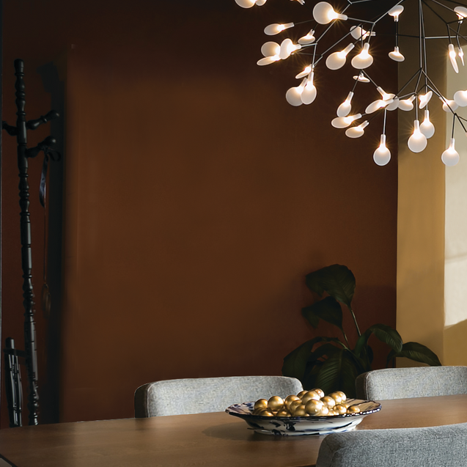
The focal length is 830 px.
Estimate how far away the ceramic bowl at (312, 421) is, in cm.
204.7
